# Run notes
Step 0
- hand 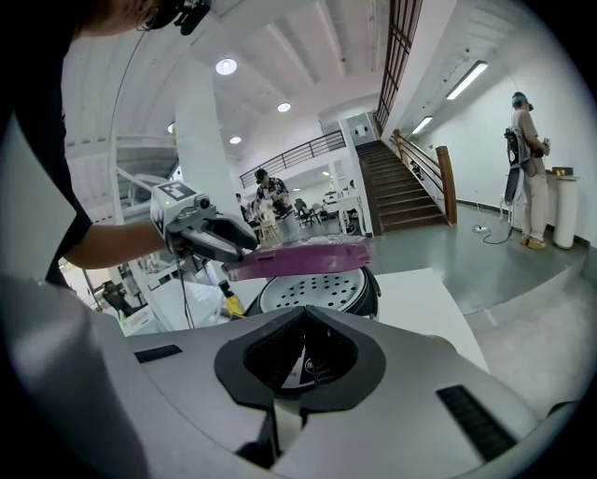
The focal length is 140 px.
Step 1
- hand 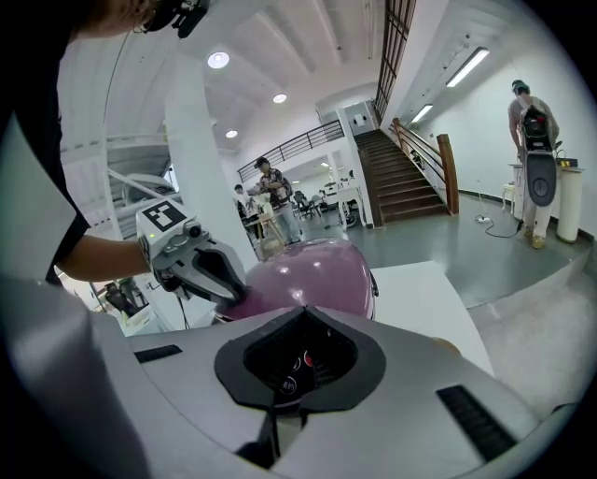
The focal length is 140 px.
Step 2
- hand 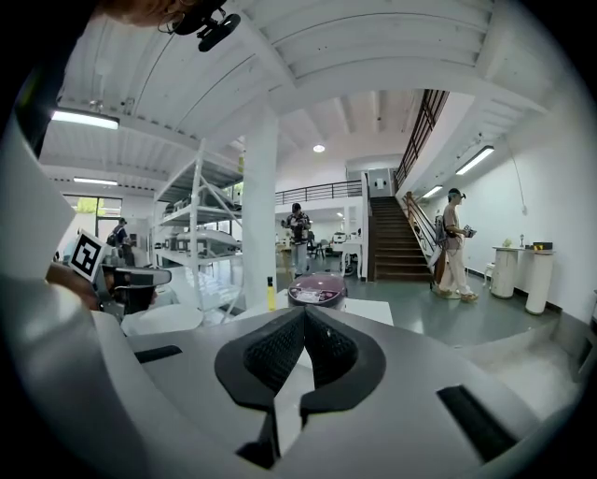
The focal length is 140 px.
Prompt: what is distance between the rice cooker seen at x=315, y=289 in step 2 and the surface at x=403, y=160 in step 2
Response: Close to 5.88 meters.

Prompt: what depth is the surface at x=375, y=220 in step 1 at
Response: About 2.23 meters.

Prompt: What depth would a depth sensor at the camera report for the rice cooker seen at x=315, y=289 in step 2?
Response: About 0.56 meters.

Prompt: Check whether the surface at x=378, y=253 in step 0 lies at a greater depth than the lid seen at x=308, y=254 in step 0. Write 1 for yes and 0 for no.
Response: 1

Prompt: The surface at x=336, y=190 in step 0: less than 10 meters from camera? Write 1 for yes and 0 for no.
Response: 1

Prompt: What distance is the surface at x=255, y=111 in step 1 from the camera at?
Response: It's roughly 5.47 meters from the lens.

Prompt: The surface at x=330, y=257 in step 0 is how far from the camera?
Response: Close to 0.16 meters.

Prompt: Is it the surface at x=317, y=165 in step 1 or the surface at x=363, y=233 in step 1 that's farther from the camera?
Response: It's the surface at x=317, y=165 in step 1.

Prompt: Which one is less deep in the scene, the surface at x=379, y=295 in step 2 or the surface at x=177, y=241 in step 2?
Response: Looks like the surface at x=177, y=241 in step 2.

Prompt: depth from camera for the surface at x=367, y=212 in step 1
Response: I'd estimate 2.30 meters.

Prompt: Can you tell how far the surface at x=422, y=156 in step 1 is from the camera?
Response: The depth is 2.25 meters.

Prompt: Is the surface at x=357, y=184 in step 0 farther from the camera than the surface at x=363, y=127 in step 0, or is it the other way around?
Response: Farther: the surface at x=363, y=127 in step 0

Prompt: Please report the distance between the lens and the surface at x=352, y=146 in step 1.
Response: Approximately 1.94 meters.

